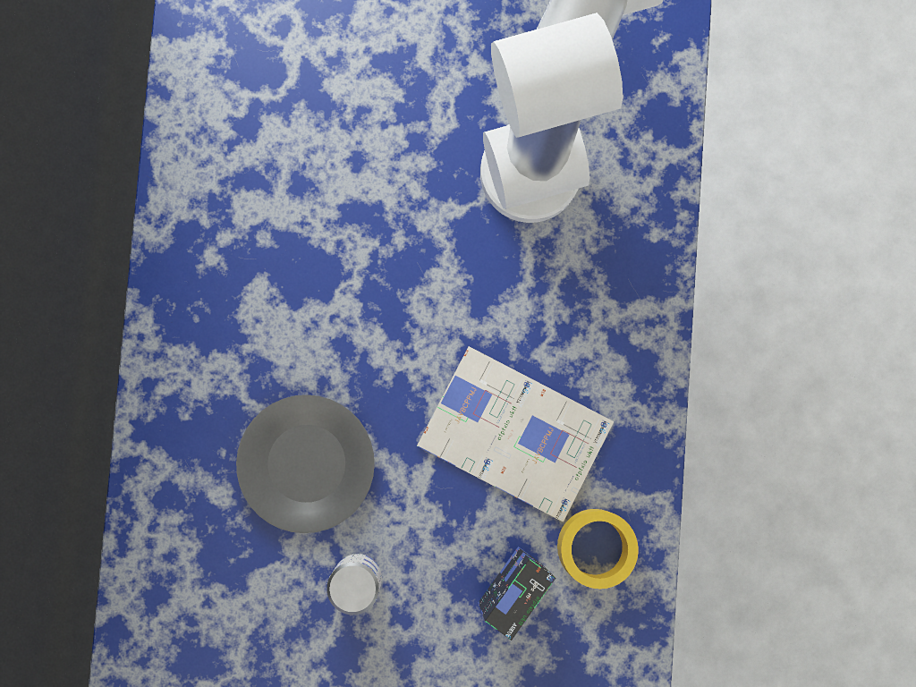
The box at 515,593 lies at roughly 5.0 ft from the camera.
The distance separating the book at 515,434 and the can at 354,584 is roughly 1.0 ft.
In this image, the depth of the can at 354,584 is roughly 5.1 ft.
Measured point to point, the spot at 331,579 and the box at 515,593 are 0.8 ft apart.
